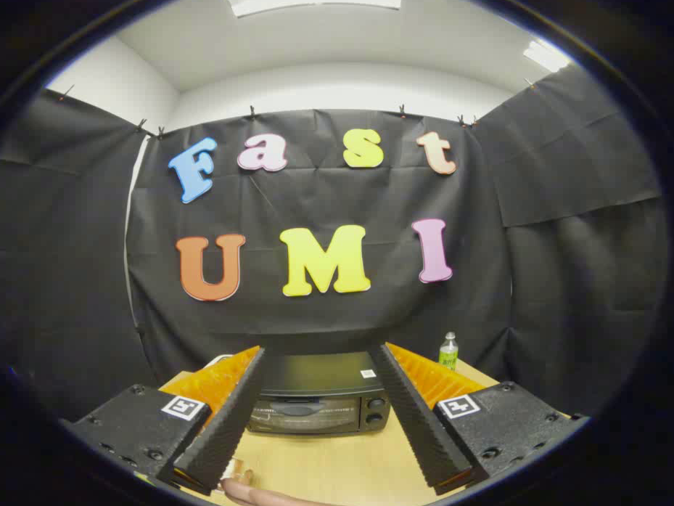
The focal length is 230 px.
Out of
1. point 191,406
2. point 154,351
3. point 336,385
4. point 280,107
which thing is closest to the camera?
point 191,406

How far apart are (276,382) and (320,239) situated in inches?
25.98

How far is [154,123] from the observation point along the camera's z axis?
0.962 m

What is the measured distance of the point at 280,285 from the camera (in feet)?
2.943

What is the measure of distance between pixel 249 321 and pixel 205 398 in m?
0.860

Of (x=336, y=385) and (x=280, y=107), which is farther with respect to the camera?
(x=280, y=107)

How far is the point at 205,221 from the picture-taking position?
0.896m

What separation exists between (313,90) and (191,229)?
1192 millimetres

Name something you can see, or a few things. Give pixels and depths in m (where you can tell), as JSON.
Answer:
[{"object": "small green bottle", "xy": [448, 351], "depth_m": 0.602}, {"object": "toaster oven", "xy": [320, 398], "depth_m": 0.383}, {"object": "table", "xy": [326, 465]}]

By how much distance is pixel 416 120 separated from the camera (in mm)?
1112

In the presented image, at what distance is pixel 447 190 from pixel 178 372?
160.5cm

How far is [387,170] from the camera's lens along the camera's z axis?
3.400ft

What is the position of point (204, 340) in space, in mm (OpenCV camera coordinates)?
(-541, 416, 786)

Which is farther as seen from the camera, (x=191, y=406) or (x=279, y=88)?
(x=279, y=88)

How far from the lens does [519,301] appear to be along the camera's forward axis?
85.1 cm

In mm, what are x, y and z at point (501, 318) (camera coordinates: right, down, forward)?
(814, 360, 887)

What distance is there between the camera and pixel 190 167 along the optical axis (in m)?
0.914

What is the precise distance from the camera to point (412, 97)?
45.24 inches
